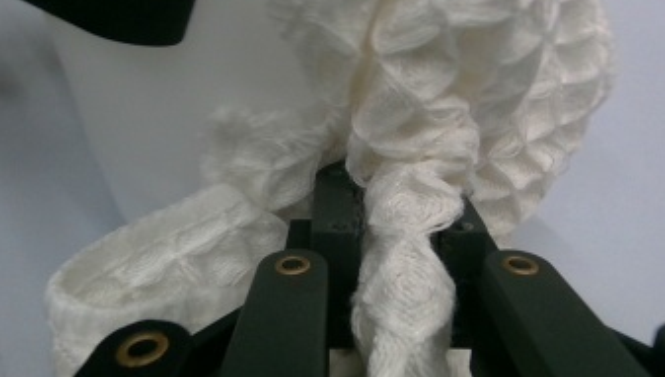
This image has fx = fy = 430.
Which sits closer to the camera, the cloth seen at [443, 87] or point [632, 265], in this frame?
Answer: the cloth seen at [443, 87]
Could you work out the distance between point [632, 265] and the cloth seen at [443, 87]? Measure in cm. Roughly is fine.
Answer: approx. 11 cm
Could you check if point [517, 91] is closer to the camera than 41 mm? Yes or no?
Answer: no
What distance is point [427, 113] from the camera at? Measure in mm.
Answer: approx. 83 mm
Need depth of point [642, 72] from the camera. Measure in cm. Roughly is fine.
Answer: approx. 21 cm
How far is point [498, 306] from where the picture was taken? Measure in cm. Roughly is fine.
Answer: approx. 7 cm
